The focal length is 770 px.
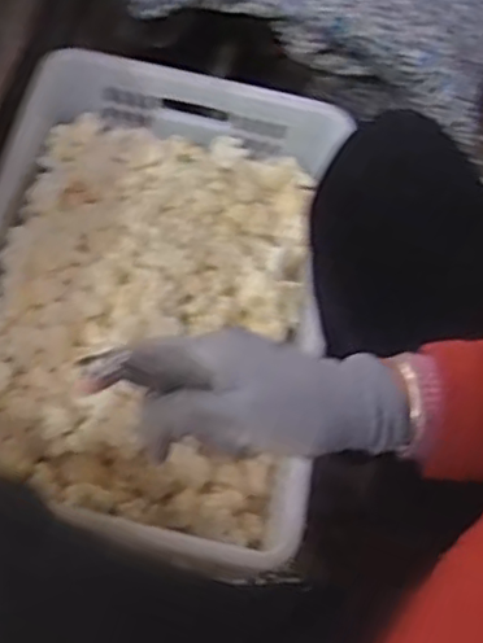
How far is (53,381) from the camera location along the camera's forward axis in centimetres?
73.5

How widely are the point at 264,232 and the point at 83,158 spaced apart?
0.728ft

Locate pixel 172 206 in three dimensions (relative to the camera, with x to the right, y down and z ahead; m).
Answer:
(-0.077, -0.124, 0.831)

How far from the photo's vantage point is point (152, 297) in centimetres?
76.2

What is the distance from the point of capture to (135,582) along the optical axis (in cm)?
48.4

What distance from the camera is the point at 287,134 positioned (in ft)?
2.946

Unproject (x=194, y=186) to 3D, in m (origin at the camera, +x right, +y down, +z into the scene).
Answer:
(-0.054, -0.151, 0.855)

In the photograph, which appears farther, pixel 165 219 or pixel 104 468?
pixel 165 219

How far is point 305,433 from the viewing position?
0.394m

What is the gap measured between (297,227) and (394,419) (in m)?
0.506

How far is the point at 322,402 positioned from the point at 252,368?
0.128ft

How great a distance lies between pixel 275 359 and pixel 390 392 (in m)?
0.060

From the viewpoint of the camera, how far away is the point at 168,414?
1.321 ft

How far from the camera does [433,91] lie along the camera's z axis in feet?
2.542

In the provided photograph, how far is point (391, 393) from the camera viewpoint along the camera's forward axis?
0.404m

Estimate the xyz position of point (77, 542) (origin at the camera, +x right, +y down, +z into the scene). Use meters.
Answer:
(-0.108, 0.146, 0.495)

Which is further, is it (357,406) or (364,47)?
(364,47)

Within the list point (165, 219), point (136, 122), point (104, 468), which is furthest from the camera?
point (136, 122)

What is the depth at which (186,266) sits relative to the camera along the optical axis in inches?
31.47

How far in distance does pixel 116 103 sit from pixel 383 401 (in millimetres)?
615

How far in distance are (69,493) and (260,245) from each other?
0.340m

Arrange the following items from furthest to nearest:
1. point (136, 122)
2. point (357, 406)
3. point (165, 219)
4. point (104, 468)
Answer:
point (136, 122) → point (165, 219) → point (104, 468) → point (357, 406)
